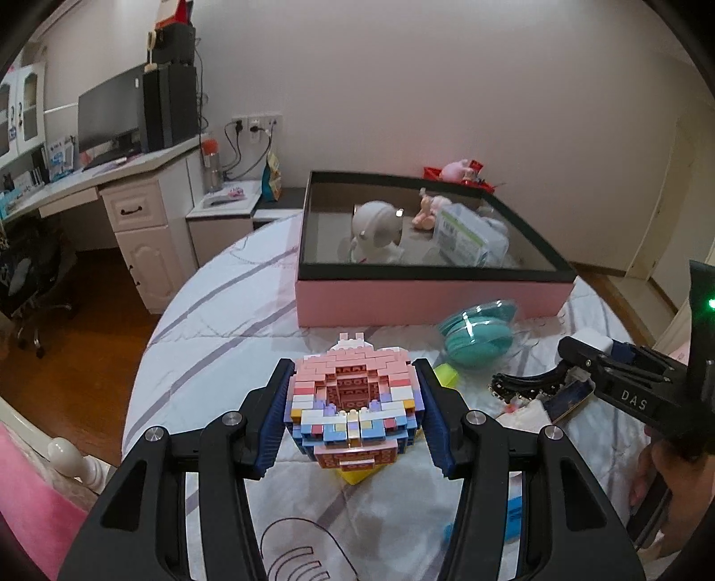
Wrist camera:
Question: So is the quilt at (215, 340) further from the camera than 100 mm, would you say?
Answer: Yes.

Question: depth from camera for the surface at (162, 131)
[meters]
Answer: ~0.755 m.

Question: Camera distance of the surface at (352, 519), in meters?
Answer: ~0.109 m.

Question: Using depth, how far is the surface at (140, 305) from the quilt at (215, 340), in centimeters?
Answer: ~136.6 cm.

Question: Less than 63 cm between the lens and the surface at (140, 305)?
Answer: No.

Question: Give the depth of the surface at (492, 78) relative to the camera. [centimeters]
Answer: ~95.8 cm.

